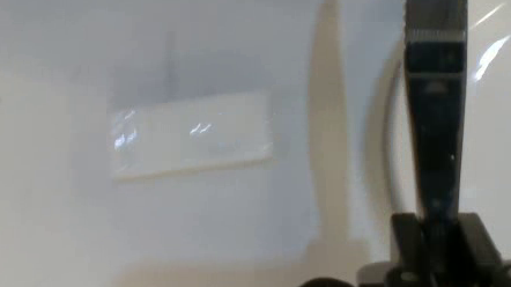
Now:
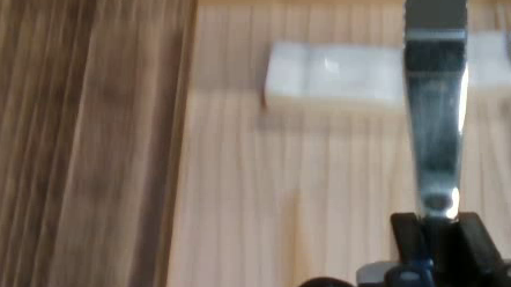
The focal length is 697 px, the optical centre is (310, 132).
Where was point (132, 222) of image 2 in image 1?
out of view
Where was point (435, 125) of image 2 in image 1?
moved
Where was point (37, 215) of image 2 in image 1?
out of view
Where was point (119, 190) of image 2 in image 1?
out of view
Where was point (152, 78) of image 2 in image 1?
out of view
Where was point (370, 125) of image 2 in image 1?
out of view
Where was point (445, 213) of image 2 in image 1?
moved
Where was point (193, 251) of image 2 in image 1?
out of view
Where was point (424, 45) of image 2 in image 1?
moved
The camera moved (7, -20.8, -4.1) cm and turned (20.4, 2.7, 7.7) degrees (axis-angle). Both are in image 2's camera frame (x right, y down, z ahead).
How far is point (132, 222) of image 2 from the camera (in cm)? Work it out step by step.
Match in image 1: out of view, so can't triangulate
Depth ≈ 32.0 cm
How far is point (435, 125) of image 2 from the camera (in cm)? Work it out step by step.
Match in image 1: it moved, so can't triangulate
Depth ≈ 16.9 cm
